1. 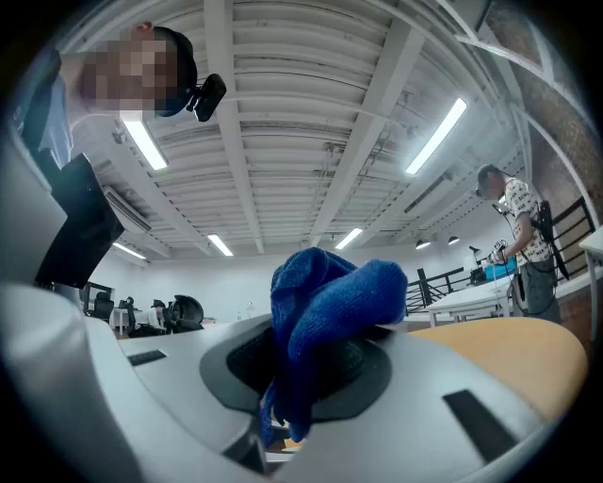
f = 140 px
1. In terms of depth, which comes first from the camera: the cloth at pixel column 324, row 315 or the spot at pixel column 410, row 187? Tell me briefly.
Pretty sure it's the cloth at pixel column 324, row 315.
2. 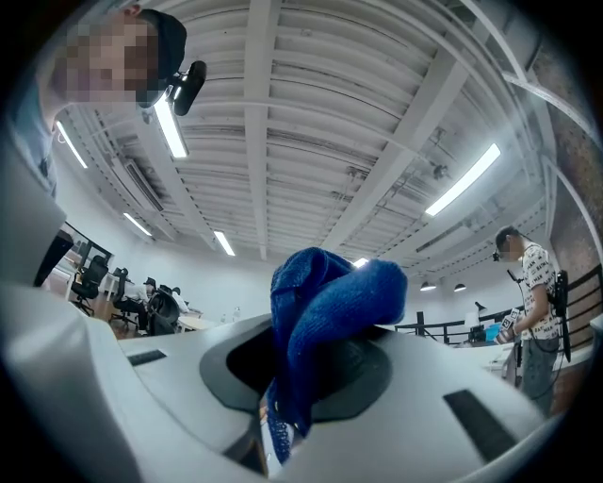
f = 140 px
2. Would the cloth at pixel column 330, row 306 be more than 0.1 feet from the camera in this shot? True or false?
True
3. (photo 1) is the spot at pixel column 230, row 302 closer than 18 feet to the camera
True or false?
True
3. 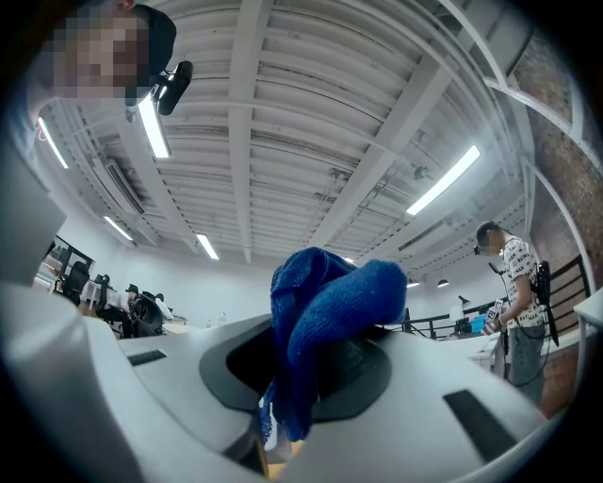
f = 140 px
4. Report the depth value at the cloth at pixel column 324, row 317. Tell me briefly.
Close to 0.2 feet.
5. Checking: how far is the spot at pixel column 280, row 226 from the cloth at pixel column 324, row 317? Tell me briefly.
Somewhere around 9.6 feet.
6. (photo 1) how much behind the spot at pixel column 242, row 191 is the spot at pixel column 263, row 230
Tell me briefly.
The gap is 4.8 feet.
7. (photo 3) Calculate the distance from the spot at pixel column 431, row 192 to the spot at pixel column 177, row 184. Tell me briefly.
~12.3 feet
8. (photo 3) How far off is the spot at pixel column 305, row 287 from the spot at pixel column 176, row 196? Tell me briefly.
My estimate is 10.9 feet.
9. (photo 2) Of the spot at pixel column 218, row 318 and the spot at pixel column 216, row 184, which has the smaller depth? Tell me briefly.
The spot at pixel column 216, row 184 is nearer the lens.
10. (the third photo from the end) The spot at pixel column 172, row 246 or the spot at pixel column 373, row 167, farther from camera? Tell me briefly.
The spot at pixel column 172, row 246, by depth.
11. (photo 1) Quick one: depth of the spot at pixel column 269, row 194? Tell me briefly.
It's 8.0 feet away.
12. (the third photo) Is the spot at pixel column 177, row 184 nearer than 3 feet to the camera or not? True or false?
False
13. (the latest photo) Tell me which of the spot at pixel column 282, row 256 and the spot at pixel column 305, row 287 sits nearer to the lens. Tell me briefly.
That's the spot at pixel column 305, row 287.
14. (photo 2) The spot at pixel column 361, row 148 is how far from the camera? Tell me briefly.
4.8 feet or so.
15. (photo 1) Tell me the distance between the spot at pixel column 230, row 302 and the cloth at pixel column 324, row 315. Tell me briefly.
About 13.2 feet apart.
